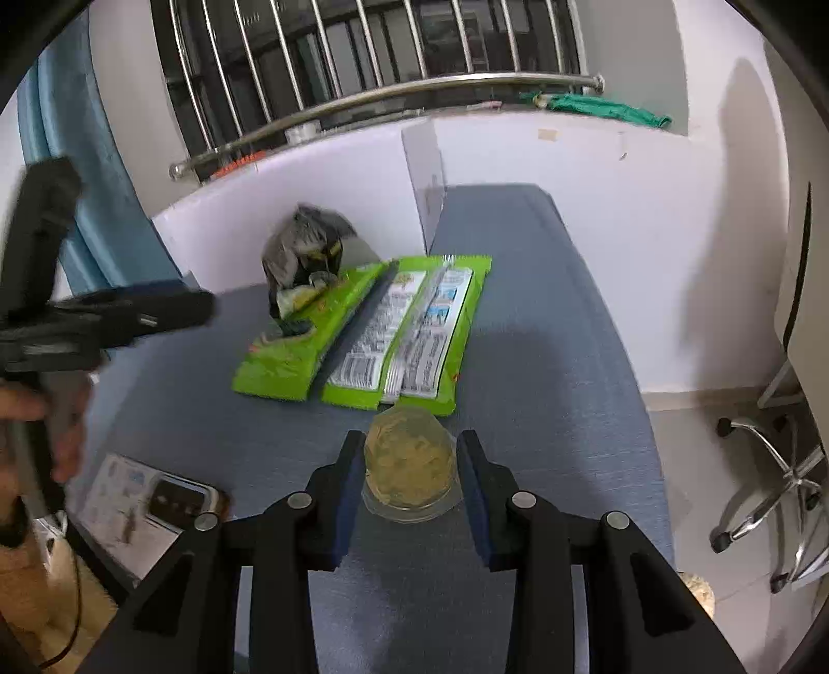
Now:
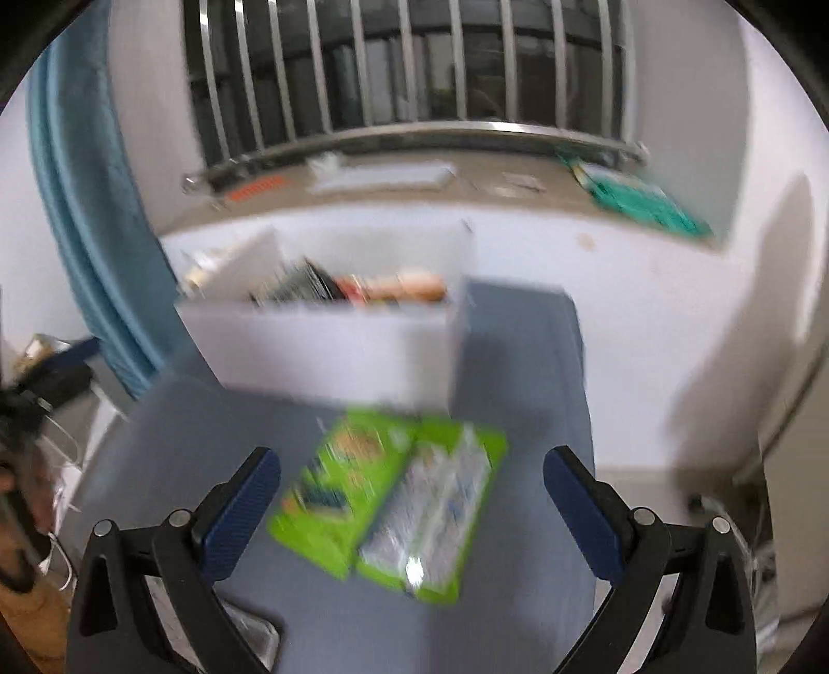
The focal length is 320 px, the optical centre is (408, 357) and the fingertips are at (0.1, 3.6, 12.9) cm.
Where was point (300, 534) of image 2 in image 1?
[260, 371]
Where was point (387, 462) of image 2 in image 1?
[358, 287]
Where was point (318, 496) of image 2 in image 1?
[283, 332]
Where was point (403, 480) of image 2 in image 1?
[379, 302]
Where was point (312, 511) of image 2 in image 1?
[275, 344]
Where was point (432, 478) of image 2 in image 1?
[410, 292]
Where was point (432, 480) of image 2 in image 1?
[410, 294]
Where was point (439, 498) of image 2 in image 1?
[418, 303]
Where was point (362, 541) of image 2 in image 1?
[327, 357]
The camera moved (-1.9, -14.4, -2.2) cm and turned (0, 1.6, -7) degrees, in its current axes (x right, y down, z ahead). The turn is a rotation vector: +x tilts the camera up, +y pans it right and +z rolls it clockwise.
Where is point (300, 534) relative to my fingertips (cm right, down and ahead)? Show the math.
In image 1: (260, 371)
Lens distortion: too large to triangulate
Depth by eye ≈ 21.7 cm
Right of the camera ≈ -8.7 cm
Down from the camera ≈ 14.1 cm
From the fingertips = (right, down, depth) - fingertips = (-8.7, 14.1, 21.7) - (0.1, 3.6, 12.9) = (-8.8, 10.5, 8.8) cm
Between the fingers? no
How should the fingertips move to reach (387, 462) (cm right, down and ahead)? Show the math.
In image 1: (358, 287)
Lens distortion: small
Corrected for the turn = (358, 287) rotated by (0, -1.6, 7) degrees = (358, 281)
Shift in y = 281 - 462 = -181 px
Pixels from centre = 281 - 357 = -76 px
Depth = (focal length × move down - pixels from centre × move ahead) / shift = (320 × (-14.4) - (-76) × (-2.2)) / (-181) = (-4608 - 167.2) / (-181) = -4775.2 / (-181) = 26.4 cm
Right of the camera ≈ -1.8 cm
Down from the camera ≈ 9.0 cm
From the fingertips = (right, down, depth) - fingertips = (-1.8, 9.0, 26.4) - (0.1, 3.6, 12.9) = (-1.9, 5.4, 13.5) cm
Between the fingers? no
